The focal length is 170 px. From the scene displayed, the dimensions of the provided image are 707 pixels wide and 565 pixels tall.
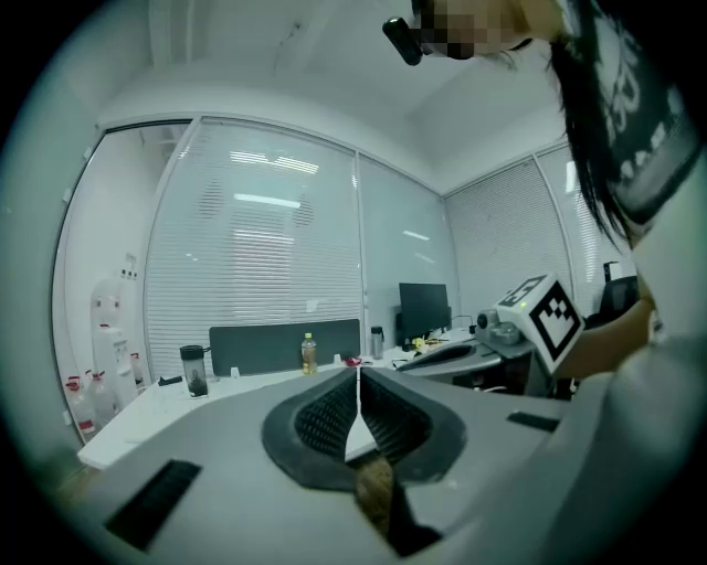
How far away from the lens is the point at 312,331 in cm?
86.4

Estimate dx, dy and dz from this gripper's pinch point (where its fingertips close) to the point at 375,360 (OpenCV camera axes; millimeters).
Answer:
(111, 417, 837)

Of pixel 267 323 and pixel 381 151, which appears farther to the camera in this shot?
pixel 381 151

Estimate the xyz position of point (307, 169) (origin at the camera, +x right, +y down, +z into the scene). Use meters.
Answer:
(-0.332, -0.793, 1.012)

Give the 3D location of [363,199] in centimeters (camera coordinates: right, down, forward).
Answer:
(6.8, -65.1, 121.6)

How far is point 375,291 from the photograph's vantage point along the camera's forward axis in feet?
3.785

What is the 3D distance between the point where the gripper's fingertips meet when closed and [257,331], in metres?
0.806

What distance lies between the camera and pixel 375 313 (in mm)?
1129

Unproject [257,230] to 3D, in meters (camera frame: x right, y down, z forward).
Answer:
(-0.536, -0.290, 0.821)

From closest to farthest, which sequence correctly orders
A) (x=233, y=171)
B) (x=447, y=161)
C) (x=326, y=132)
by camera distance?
(x=233, y=171), (x=326, y=132), (x=447, y=161)

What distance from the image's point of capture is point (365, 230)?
118.0cm

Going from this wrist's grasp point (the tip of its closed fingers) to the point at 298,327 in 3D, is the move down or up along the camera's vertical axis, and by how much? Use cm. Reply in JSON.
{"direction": "down", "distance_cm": 18.2}

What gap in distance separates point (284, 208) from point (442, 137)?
7.841ft

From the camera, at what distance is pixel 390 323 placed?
3.896 feet

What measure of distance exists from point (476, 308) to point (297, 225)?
1.872 meters

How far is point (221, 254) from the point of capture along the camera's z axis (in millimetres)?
713

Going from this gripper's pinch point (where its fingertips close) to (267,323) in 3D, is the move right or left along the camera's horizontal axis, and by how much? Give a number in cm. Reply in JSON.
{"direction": "left", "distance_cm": 46.1}

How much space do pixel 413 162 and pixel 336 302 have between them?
187.7 centimetres

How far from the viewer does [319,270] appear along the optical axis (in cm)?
97.9

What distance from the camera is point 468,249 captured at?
5.381 feet

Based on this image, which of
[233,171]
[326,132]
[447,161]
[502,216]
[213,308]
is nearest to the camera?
[213,308]

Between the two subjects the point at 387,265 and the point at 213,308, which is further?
the point at 387,265

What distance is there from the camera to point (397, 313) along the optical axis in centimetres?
123.1

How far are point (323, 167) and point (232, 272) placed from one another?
953 millimetres

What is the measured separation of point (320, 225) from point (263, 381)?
92.3 cm

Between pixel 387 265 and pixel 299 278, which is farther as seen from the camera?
pixel 387 265

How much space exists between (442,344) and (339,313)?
79.3cm
